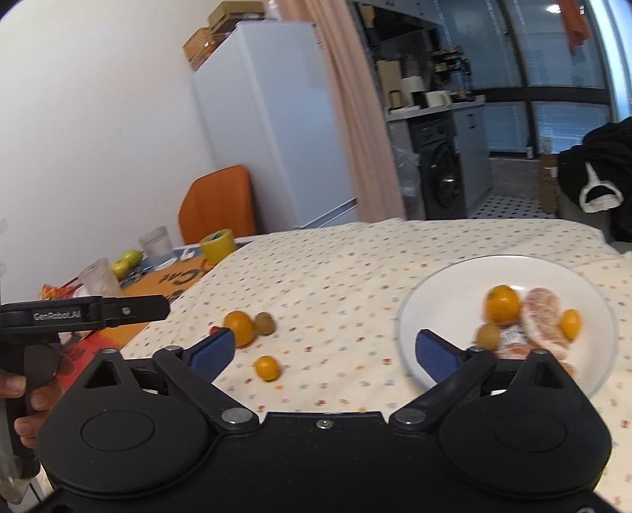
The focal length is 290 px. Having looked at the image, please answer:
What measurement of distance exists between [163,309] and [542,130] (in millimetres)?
2837

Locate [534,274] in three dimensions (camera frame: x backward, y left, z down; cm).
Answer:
(-25.6, -22.2, 1.4)

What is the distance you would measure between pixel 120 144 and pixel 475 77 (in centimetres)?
279.0

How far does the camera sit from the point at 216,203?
4.056ft

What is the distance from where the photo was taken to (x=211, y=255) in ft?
1.995

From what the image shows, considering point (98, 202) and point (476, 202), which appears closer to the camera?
point (98, 202)

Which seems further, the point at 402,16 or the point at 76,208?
the point at 402,16

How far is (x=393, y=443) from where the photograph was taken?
48mm

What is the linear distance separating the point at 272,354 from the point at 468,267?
0.775ft

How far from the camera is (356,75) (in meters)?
1.109

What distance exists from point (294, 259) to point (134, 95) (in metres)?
1.264

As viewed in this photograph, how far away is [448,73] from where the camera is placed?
2.143 m

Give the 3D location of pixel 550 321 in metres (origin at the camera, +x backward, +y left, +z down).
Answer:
(-0.205, -0.204, 0.055)

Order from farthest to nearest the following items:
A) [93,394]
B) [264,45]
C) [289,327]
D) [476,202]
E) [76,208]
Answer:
[476,202], [76,208], [264,45], [289,327], [93,394]

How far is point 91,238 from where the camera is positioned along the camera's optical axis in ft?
3.320

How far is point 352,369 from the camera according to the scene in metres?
0.262

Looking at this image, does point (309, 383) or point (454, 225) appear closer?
point (309, 383)

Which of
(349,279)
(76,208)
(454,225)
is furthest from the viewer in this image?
(76,208)

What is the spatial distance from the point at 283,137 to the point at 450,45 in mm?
2321

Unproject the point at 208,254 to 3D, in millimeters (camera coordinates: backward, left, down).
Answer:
(-611, 256, -14)

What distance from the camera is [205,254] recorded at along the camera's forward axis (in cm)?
61.5

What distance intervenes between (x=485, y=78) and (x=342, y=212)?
213.0 cm

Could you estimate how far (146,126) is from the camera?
110.4cm
